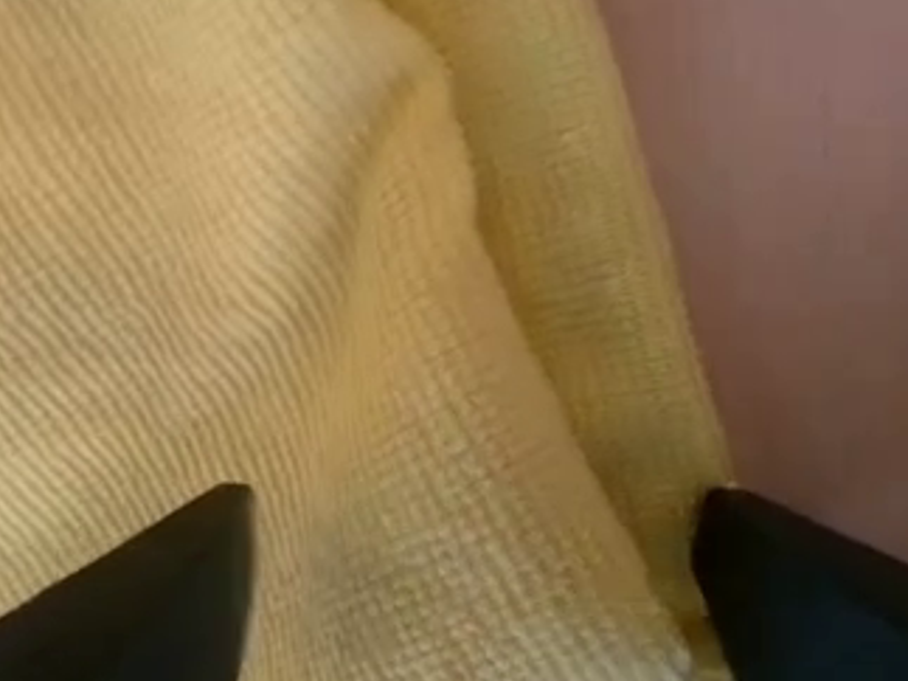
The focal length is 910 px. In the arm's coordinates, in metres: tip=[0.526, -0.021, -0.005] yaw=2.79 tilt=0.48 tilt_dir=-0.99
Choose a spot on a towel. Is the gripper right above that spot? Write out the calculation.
Towel: at (57, 319)
Spot straight below the gripper: (475, 558)
Offset right in the image ≈ -0.061 m
Offset up in the image ≈ 0.029 m
Image right, in the arm's axes = (cos(yaw), sin(yaw)) = (cos(2.79), sin(2.79)) = (-0.939, 0.344)
Image up, in the arm's axes = (-sin(yaw), cos(yaw)) = (-0.344, -0.939)
Move = offset right * image right + offset up * image up = -0.061 * (-0.939, 0.344) + 0.029 * (-0.344, -0.939) = (0.047, -0.048) m
New position = tip + move = (0.526, -0.021) + (0.047, -0.048) = (0.573, -0.069) m
Distance to move = sqrt(0.047^2 + (-0.048)^2) = 0.067 m
Lined up (within 0.02 m)? 0.067 >= 0.02, so no
